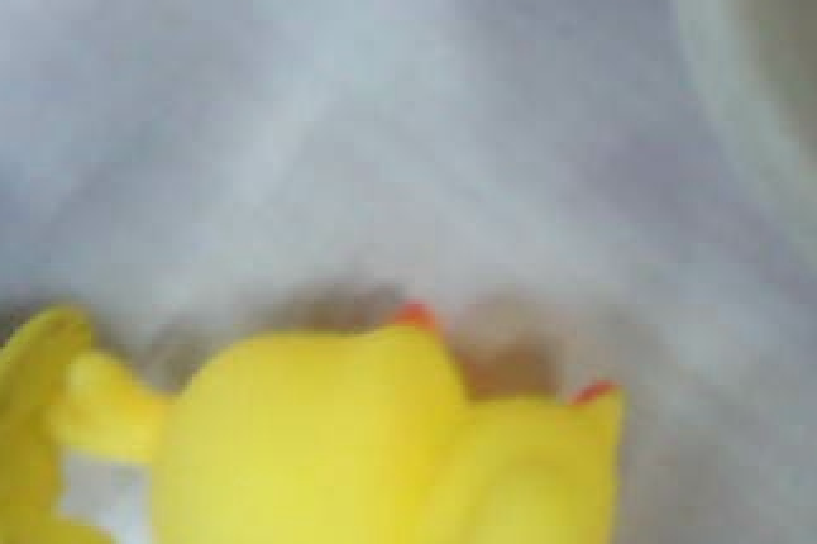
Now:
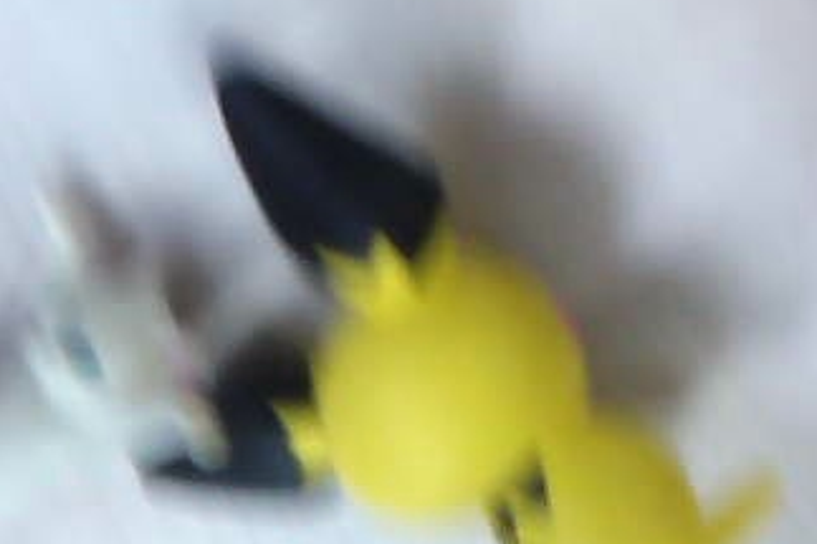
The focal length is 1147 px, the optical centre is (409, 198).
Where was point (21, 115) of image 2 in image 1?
out of view
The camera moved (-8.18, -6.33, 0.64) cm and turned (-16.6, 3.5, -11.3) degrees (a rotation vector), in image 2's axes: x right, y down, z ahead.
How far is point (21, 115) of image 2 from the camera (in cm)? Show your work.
Same point in image 1: out of view, so can't triangulate
Depth by eye ≈ 15.5 cm
